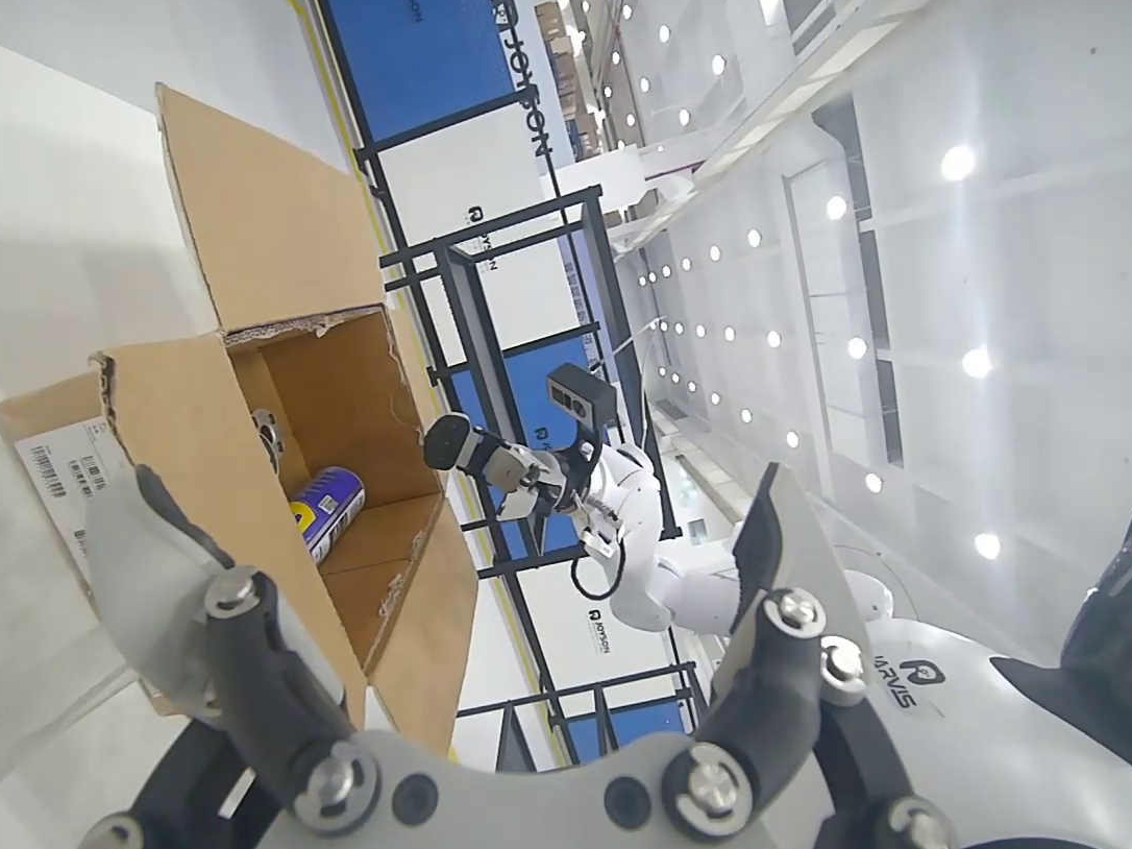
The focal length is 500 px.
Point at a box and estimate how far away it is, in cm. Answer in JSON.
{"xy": [198, 411], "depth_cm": 22.5}
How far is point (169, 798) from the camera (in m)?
0.072
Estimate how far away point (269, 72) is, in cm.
215.3
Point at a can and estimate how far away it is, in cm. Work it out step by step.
Pixel: (328, 508)
Endpoints: (299, 492), (347, 527)
Span in the image = √((347 - 299)² + (527 - 492)²) = 59 px
True span ≈ 6.1 cm
Distance from the camera = focal length · true span / span in the image = 500 · 6.1 / 59 = 51.7 cm
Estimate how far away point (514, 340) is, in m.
3.263
